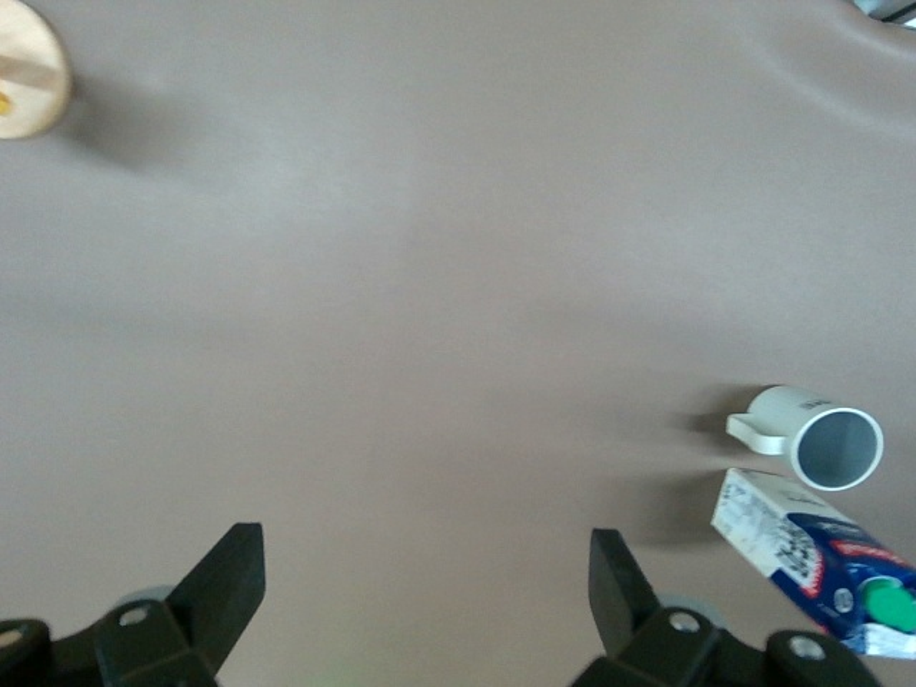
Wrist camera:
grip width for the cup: 7.2 cm
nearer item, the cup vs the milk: The milk
